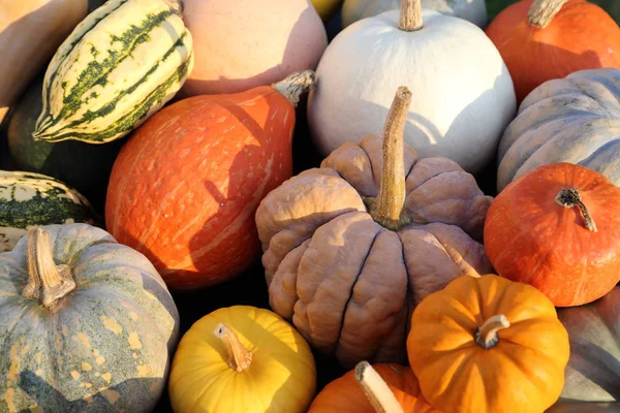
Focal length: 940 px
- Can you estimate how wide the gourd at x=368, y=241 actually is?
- About 6.7 in
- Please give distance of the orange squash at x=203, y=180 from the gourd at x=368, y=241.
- About 6.4 in
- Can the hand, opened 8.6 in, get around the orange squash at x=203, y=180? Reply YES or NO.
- YES
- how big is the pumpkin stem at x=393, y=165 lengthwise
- About 4.2 in
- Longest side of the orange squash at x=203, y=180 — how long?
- About 8.2 in
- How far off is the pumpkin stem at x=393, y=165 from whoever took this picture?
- About 27.5 in
